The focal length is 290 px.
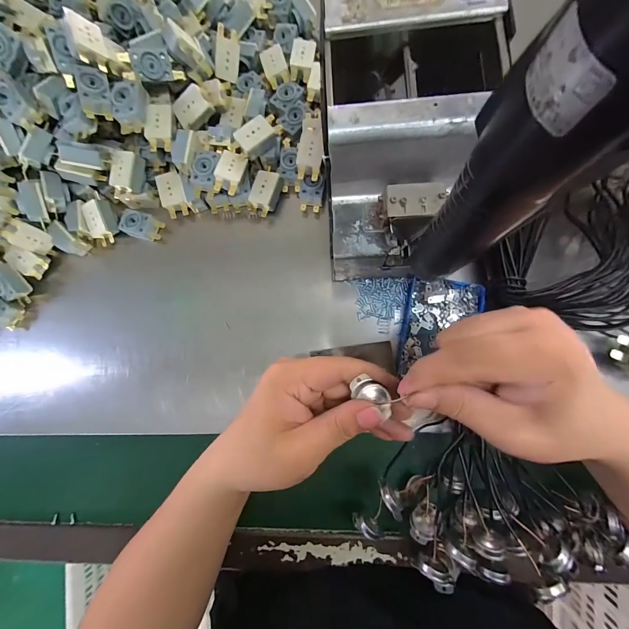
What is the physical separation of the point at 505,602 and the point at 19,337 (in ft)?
1.847

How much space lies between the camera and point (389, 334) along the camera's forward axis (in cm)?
30.0

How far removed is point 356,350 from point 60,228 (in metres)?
0.357

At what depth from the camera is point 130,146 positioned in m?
0.322

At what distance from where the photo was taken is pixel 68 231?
1.085 feet

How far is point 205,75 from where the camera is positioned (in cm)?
32.5

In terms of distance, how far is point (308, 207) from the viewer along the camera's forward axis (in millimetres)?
330

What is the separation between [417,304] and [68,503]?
34.95 inches

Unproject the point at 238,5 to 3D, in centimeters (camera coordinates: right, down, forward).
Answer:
(-8.9, -36.1, 33.9)

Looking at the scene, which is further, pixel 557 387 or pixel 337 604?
pixel 337 604

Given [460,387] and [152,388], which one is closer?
[460,387]

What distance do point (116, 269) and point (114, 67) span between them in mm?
214

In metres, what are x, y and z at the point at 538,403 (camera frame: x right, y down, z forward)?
(0.114, 0.045, 0.148)

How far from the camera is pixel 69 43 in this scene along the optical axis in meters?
0.278

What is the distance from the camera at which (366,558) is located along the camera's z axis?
0.962 feet

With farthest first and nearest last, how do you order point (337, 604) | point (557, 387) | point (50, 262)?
1. point (50, 262)
2. point (337, 604)
3. point (557, 387)

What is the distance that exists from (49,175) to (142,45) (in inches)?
6.78

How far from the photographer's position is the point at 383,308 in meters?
0.306

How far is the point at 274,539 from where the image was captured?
30.5cm

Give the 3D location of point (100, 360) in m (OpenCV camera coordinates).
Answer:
(-0.281, 0.061, 0.382)

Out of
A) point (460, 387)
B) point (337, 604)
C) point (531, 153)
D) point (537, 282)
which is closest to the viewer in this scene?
point (531, 153)

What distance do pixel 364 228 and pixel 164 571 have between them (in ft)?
1.057
